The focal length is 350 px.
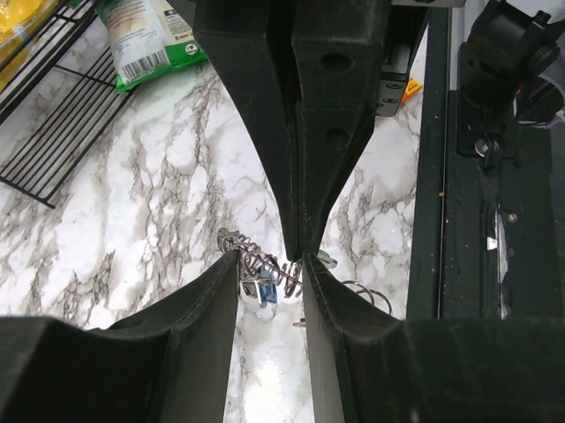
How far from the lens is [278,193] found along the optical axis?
5.73 inches

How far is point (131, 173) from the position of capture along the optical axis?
502mm

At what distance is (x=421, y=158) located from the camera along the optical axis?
1.526ft

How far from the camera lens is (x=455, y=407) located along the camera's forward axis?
0.096 ft

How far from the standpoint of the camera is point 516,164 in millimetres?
438

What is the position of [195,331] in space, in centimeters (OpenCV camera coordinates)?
(-1.9, 2.5, 7.5)

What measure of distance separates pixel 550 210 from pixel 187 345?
0.484m

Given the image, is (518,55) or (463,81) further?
(463,81)

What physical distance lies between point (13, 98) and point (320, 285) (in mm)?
691

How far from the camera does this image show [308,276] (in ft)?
0.379

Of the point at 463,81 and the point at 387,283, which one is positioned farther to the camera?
the point at 463,81

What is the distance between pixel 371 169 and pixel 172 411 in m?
0.429

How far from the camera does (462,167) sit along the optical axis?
1.474ft

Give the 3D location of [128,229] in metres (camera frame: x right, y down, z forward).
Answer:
(-0.212, 0.019, 0.466)

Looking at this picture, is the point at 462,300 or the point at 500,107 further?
the point at 500,107

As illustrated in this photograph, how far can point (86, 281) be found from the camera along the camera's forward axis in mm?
444

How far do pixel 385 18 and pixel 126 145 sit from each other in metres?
0.518
